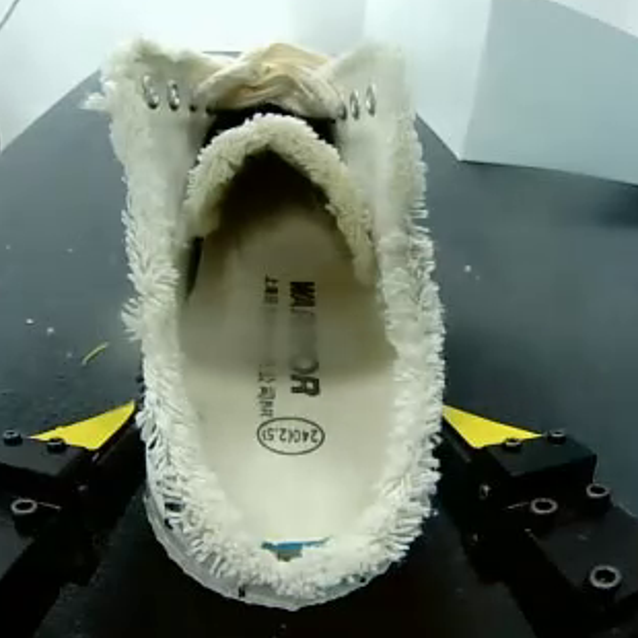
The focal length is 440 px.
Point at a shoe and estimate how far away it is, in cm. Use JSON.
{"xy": [278, 466], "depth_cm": 9.6}
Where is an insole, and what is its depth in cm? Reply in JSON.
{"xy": [301, 379], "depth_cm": 11.8}
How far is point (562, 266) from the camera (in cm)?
21.1
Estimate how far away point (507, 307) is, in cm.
18.3
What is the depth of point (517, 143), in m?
0.302
